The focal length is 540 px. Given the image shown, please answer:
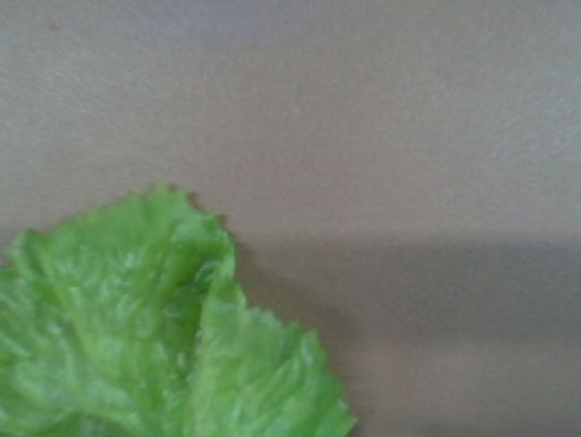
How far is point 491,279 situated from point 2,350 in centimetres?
14.5

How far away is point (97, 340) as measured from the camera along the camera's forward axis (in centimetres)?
14.4

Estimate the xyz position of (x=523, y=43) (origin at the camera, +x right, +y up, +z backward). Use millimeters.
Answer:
(66, 49, -159)

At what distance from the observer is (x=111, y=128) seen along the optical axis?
154 mm

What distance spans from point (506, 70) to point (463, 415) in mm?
104

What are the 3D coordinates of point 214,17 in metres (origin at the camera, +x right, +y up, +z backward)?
(-0.021, 0.056, -0.154)

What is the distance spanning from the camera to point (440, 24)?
0.157m

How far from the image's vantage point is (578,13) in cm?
15.9

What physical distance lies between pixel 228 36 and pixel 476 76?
0.072 m

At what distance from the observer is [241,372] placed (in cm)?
14.1

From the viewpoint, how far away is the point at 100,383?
5.74 inches

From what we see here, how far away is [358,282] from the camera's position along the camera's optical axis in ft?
0.527

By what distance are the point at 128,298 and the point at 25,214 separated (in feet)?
0.138

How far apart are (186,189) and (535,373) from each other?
0.121 metres

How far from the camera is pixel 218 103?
15.5 cm

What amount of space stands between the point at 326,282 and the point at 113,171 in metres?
0.070

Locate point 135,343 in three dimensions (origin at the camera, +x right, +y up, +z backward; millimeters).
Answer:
(-43, -35, -145)

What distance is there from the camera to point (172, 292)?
148 mm
